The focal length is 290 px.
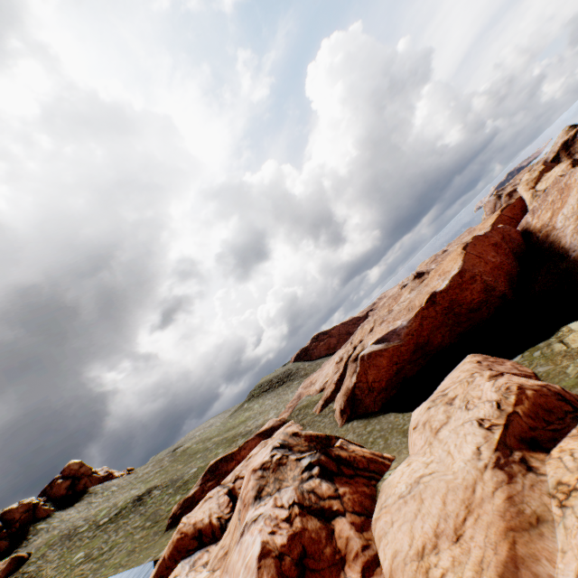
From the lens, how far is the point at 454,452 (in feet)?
47.9

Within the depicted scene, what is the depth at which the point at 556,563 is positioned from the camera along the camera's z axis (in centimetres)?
929

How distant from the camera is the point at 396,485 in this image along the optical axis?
49.5ft

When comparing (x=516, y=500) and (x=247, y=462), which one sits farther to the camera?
(x=247, y=462)

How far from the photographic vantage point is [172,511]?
110 ft

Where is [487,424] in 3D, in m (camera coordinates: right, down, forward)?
(9.90, 6.74, 14.43)

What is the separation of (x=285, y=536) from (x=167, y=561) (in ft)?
49.0

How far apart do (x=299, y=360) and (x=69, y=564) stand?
55.4 meters

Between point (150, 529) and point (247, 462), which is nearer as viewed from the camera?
point (247, 462)

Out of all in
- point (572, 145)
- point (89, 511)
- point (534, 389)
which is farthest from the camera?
point (572, 145)

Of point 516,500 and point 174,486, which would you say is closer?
point 516,500

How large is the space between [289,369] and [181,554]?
50662 millimetres

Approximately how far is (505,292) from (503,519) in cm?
3240

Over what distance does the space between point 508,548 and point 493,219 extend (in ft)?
211

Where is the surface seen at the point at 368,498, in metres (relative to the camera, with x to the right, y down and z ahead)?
(4.48, 11.76, 16.19)

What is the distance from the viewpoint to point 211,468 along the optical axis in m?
35.0

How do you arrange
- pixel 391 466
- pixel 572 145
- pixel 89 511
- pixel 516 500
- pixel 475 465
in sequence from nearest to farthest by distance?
1. pixel 516 500
2. pixel 475 465
3. pixel 391 466
4. pixel 89 511
5. pixel 572 145

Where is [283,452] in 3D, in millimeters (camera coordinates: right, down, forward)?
(-418, 11616, 20594)

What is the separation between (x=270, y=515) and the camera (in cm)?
1492

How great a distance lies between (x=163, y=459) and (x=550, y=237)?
75911 mm

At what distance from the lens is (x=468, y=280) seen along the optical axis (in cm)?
3381

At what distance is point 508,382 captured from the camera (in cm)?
1566

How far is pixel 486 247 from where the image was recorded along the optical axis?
3822 centimetres
